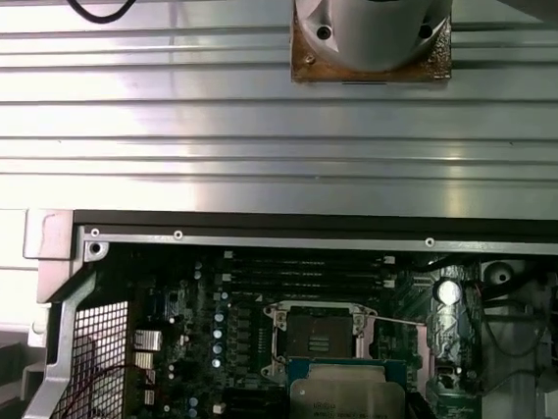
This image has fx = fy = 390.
### Which is nearer to the camera, would you say: the spot at (x=241, y=60) or the spot at (x=292, y=355)? Reply in plain English.
Closer: the spot at (x=292, y=355)

### I'm trying to figure out if the spot at (x=136, y=147) or the spot at (x=520, y=407) is closer to the camera. Which? Reply in plain English.
Going with the spot at (x=520, y=407).

### Next, the distance between the spot at (x=320, y=68) and the spot at (x=150, y=374). Use millimetres. Reply in plain English.
Around 333 mm.

### Find the distance between the spot at (x=150, y=374) and the camera. Use millimetres. Reply in plain English.
Close to 347 mm.

### How far from the camera would you say the spot at (x=387, y=115) is? Use millimetres. Reply in plain English.
It's 387 mm away.

### What's the z-distance of the spot at (x=320, y=68) from the camera? Use millimetres. Reply in plain English.
Looks like 390 mm.

### The spot at (x=136, y=147) and the spot at (x=520, y=407): distance? Use millimetres. Reply in plain English.
Straight line: 436 mm.

